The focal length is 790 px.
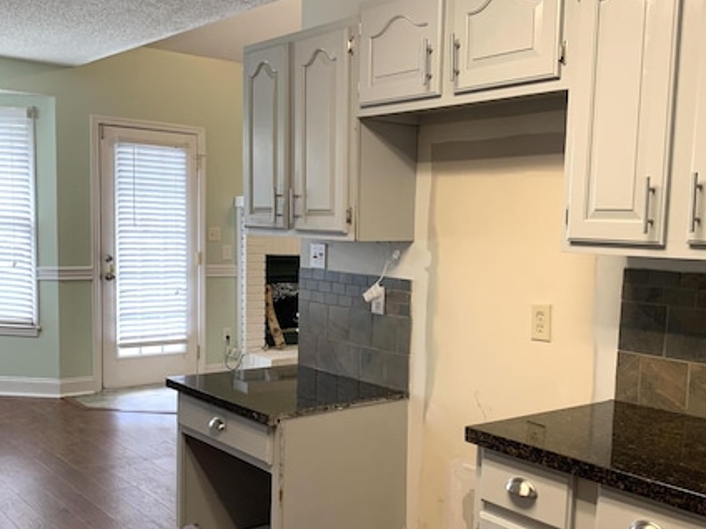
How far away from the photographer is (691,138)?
70.6 inches

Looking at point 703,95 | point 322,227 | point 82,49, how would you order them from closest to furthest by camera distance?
1. point 703,95
2. point 322,227
3. point 82,49

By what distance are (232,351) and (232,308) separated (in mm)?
382

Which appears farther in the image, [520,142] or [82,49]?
[82,49]

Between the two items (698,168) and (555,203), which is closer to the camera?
(698,168)

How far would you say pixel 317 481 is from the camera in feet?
9.15

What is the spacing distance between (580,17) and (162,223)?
5055 mm

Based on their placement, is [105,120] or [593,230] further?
[105,120]

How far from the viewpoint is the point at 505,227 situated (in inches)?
105

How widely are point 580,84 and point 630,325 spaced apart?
0.71 m

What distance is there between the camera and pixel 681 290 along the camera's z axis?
2.13 m

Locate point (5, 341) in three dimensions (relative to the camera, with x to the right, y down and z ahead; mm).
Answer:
(-2675, 605, 6225)

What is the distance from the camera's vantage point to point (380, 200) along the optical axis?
2900 millimetres

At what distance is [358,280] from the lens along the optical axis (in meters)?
3.28

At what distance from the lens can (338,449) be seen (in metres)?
2.84

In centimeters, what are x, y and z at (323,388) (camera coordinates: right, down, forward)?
(-11, 49, 310)

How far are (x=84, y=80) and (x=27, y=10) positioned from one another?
1820mm

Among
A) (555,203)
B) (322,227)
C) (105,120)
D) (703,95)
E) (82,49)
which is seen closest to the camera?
(703,95)

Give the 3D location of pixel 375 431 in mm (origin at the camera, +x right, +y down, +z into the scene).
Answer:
(85, 634, 2944)

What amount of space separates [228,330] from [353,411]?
4238 millimetres

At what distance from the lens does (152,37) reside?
4878mm

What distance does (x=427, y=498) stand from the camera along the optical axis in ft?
9.72

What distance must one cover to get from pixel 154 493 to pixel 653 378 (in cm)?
280
